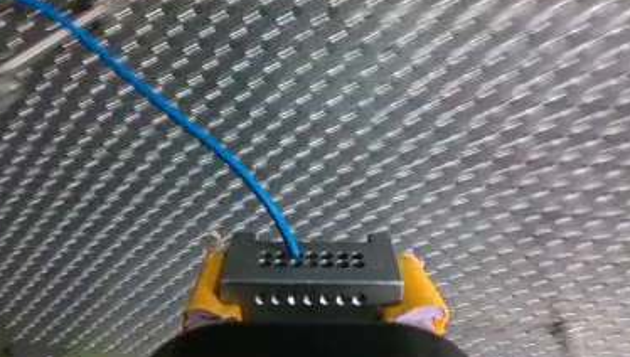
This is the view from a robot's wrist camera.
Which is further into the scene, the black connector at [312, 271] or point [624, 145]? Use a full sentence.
Seen from the camera, of the black connector at [312, 271] and point [624, 145] the further one is point [624, 145].

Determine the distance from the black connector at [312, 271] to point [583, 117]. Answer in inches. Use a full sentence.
The direct distance between the black connector at [312, 271] and point [583, 117] works out to 10.0 inches.

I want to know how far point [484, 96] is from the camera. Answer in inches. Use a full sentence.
Along the camera's viewing axis, point [484, 96] is 12.2 inches out.

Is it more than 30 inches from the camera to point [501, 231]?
no

